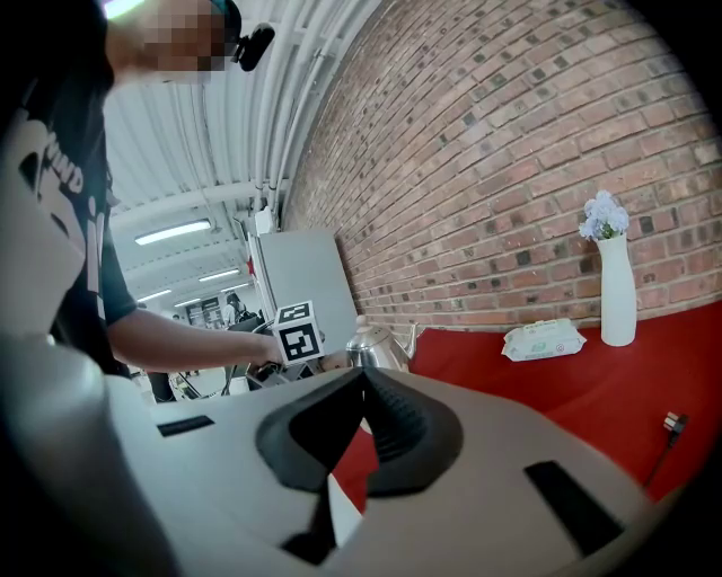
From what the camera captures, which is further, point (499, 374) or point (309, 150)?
point (309, 150)

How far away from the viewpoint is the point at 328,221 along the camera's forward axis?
1324mm

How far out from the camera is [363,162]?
0.811 meters

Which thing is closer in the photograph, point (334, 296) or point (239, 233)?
point (334, 296)

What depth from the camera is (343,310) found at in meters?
1.129

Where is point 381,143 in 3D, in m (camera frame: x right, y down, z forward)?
(0.094, -0.680, 0.674)

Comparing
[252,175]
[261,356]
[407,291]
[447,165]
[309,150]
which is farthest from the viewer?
[252,175]

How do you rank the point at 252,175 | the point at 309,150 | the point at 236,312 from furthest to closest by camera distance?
the point at 236,312 → the point at 252,175 → the point at 309,150

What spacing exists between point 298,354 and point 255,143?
93.18 inches

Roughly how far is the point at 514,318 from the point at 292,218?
2520 mm

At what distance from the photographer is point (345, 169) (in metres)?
0.955

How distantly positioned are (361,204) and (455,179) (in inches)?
21.92

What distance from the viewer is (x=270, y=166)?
165.8 cm

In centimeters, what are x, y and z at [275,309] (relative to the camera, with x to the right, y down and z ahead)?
(-49.7, 13.7, 91.6)

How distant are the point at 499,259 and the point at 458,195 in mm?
251

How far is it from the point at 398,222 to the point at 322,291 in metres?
0.626

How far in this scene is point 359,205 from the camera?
950 mm

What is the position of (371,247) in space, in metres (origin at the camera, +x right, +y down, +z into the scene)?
(0.055, -0.219, 0.959)

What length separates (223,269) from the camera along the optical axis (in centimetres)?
366.8

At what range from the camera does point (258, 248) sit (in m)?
0.907

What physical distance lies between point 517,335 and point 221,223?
4.026m

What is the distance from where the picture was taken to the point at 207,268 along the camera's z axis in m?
3.432

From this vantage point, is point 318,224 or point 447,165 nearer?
point 447,165
